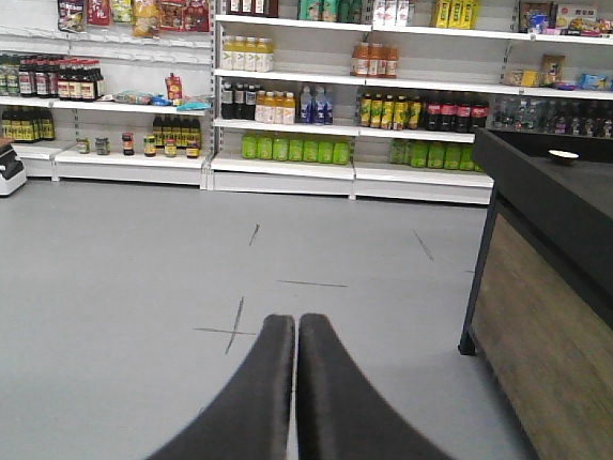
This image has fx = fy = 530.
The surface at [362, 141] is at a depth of 359 cm.
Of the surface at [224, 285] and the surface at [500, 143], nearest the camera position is the surface at [500, 143].
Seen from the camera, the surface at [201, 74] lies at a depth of 346 cm.
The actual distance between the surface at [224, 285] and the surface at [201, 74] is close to 184 cm.
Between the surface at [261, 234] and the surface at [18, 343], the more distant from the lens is the surface at [261, 234].
